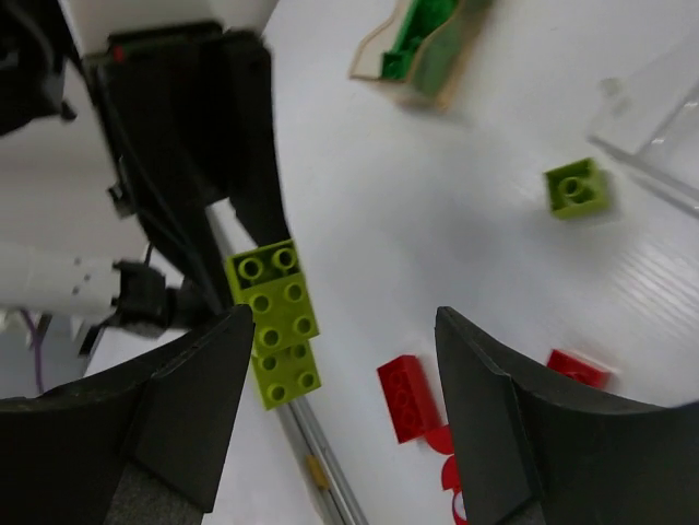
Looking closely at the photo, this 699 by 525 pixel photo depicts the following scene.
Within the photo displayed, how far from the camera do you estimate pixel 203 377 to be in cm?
10.4

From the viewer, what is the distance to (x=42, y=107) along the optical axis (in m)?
0.235

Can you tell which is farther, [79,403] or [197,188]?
[197,188]

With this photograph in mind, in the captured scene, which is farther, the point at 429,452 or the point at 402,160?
the point at 402,160

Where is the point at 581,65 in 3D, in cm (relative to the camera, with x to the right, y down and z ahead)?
(16.5, -14.4, 31.4)

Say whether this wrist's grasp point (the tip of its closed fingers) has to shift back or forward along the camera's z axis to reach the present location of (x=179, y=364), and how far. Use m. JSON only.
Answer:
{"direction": "back", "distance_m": 0.058}

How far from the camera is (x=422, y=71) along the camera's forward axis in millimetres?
354

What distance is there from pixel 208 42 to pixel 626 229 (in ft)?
0.870

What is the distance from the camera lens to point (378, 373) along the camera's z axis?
0.367 m

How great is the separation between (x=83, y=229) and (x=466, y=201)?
708 millimetres

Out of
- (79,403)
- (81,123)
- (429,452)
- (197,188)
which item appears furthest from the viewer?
(81,123)

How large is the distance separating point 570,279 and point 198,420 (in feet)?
0.874

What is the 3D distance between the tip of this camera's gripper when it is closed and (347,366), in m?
0.288

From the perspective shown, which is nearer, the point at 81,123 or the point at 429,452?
the point at 429,452

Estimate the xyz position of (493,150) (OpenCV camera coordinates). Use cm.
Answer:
(11.1, -9.0, 35.3)

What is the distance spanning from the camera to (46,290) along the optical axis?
0.439m

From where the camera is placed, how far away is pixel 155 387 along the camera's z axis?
81 millimetres

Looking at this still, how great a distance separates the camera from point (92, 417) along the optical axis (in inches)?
2.44

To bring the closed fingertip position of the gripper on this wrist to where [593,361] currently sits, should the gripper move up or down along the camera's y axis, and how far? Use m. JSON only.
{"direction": "down", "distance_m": 0.047}

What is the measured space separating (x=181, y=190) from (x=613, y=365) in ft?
0.881

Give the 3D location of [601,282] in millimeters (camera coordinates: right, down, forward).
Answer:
(159, 15, 279)

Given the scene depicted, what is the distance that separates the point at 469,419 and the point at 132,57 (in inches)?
6.95

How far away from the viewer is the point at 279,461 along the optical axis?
0.464 m

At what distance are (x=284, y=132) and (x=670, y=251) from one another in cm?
46.5

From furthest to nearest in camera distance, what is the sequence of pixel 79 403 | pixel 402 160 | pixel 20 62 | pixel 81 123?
1. pixel 81 123
2. pixel 402 160
3. pixel 20 62
4. pixel 79 403

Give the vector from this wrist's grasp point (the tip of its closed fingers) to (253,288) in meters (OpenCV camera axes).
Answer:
(-0.040, -0.006, 0.040)

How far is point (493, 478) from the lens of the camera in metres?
0.084
